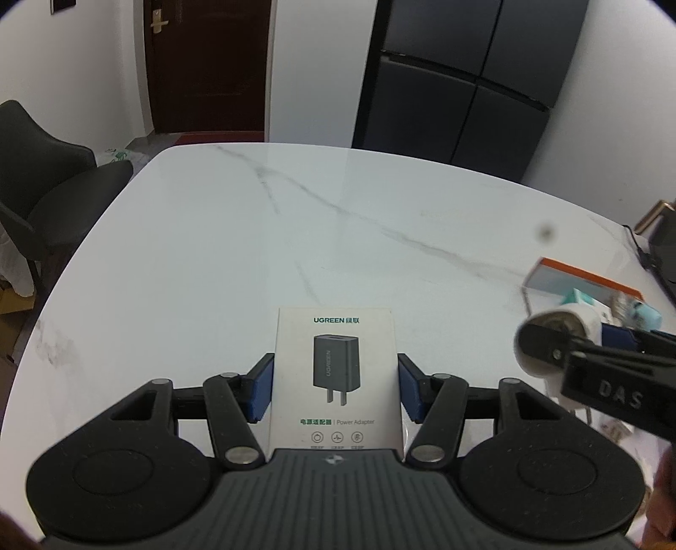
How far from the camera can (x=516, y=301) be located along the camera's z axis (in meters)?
0.326

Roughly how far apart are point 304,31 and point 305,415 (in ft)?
3.908

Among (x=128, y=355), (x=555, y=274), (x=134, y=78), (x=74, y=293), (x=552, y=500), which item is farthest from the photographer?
(x=134, y=78)

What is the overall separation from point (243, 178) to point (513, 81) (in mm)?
1241

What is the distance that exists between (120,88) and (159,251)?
2033 mm

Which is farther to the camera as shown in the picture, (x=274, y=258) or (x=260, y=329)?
(x=274, y=258)

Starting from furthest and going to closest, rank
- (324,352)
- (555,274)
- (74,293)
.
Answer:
(555,274)
(74,293)
(324,352)

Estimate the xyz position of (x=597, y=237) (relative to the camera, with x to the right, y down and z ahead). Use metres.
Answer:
(0.537, -0.112, 0.484)

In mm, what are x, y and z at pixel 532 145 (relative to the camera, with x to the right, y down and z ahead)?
(907, -680, 1157)

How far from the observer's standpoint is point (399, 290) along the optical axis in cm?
31.2

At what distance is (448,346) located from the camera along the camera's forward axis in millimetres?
278

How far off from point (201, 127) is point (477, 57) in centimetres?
181.2

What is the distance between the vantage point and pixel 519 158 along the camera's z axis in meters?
1.222

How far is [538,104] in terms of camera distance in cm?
102.1

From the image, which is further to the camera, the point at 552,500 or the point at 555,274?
the point at 555,274

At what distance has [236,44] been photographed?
4.678 ft

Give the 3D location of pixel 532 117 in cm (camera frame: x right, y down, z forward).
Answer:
(86.3, -77.1, 105.1)

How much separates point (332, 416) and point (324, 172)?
382 millimetres

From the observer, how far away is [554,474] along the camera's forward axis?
0.045m

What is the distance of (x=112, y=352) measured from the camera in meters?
0.225

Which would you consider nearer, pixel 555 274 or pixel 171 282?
pixel 171 282

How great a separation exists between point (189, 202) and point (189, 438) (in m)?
0.288

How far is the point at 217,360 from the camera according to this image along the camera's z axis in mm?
240
